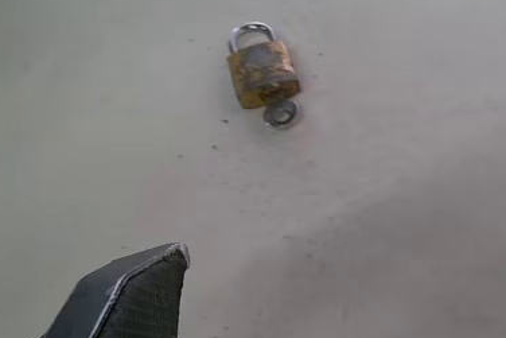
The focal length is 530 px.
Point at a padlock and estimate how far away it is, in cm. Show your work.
Pixel: (264, 72)
Endpoints: (231, 73), (287, 53)
Size in pixels = √((287 - 231)² + (73 - 53)²) = 59 px
True size ≈ 2.3 cm
Depth = focal length · true size / size in pixels = 530 · 2.3 / 59 = 20.7 cm
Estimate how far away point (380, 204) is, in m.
0.178
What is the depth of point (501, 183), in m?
0.174
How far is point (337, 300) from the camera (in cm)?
16.1
